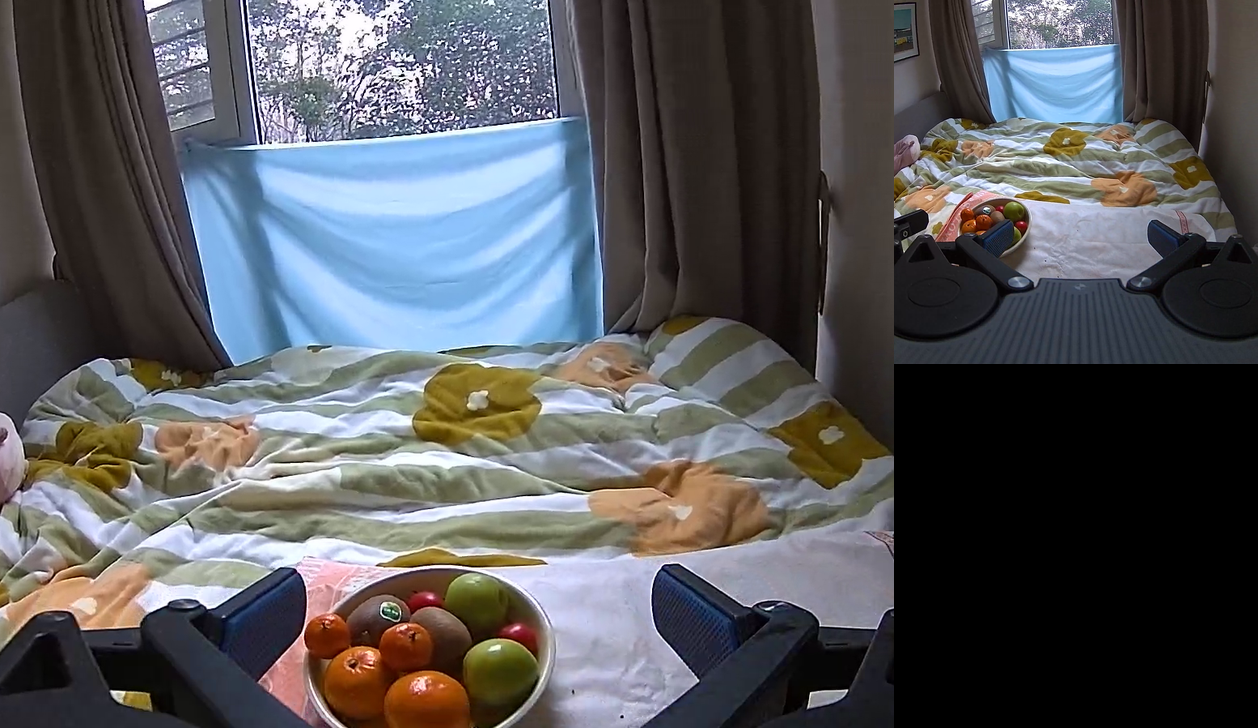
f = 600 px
Question: What's the camera's distance to the bowl at (543,637), in meters? No need to be exact. Digits only.
Answer: 0.4

Question: What's the camera's distance to the fruits at (427,702), in meters? No need to be exact. Digits only.
Answer: 0.4

Question: What's the camera's distance to the spot at pixel (267,479), in meters? No need to be exact. Digits only.
Answer: 1.0

